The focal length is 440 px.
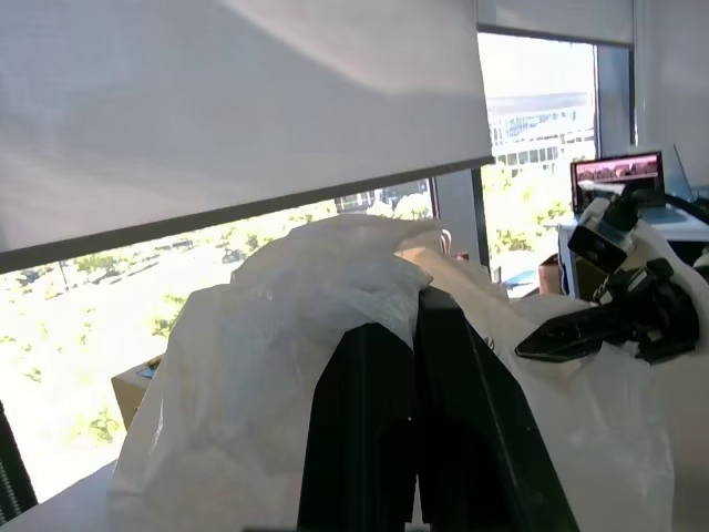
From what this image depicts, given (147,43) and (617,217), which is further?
(147,43)

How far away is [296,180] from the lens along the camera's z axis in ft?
2.72

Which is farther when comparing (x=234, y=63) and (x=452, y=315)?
(x=234, y=63)

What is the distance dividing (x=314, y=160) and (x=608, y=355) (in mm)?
681

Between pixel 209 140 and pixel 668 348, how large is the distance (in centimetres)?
68.4

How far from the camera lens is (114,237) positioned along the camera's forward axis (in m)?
0.64

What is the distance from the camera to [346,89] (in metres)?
0.88

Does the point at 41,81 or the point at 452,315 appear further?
the point at 41,81

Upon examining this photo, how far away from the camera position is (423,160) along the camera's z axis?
104.0cm

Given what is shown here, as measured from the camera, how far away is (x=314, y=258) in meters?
0.11

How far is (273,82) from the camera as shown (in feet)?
2.57

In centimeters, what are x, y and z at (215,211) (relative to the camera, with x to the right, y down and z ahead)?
(-23.5, -10.1, 72.9)

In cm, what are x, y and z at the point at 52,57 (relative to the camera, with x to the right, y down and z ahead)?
(-41.2, -29.2, 58.1)

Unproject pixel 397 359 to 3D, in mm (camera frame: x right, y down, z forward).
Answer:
(7, 15, 72)

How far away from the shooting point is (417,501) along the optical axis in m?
0.07

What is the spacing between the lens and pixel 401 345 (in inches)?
2.93

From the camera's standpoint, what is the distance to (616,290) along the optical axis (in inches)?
11.24

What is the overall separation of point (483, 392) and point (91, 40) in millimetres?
755

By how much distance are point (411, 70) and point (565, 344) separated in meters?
0.88

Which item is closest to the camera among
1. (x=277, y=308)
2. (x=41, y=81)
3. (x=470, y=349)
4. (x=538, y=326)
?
(x=470, y=349)

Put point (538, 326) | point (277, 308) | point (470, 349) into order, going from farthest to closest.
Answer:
1. point (538, 326)
2. point (277, 308)
3. point (470, 349)

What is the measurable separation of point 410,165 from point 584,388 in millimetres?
819
